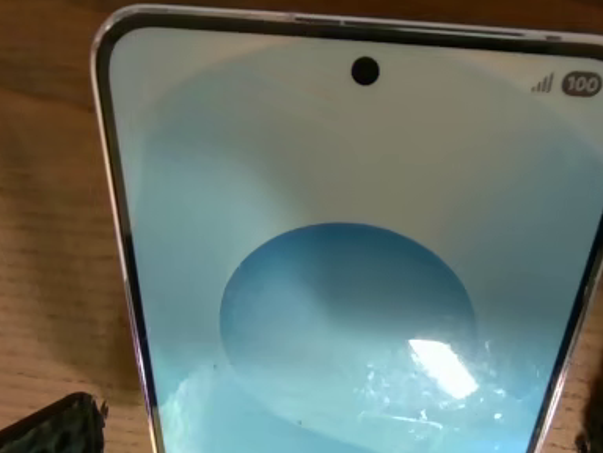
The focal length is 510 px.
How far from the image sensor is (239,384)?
89mm

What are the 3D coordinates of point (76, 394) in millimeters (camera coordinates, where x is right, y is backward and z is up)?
(-42, -97, -31)

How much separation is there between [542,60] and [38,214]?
80 millimetres

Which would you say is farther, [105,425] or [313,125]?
[105,425]

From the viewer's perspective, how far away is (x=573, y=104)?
64 millimetres

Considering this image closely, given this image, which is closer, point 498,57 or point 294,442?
point 498,57

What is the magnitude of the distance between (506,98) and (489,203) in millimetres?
14

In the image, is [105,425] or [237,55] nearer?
[237,55]

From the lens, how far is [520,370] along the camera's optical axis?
0.266ft

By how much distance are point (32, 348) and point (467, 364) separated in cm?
8.0

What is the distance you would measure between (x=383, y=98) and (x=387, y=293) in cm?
2.9

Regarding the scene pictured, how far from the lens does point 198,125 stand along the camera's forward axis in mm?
71

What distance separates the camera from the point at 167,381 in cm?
9.2

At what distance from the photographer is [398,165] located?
6.9 cm

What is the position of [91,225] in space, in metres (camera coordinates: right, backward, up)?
(-0.034, -0.087, 0.000)

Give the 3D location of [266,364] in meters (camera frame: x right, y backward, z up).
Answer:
(-0.006, -0.086, -0.023)

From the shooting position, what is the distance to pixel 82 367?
10.0 cm

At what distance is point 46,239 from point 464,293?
0.227ft

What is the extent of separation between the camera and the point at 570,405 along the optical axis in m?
0.090

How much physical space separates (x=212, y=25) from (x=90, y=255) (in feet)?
0.148

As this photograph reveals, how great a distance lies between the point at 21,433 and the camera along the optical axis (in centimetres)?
7.9
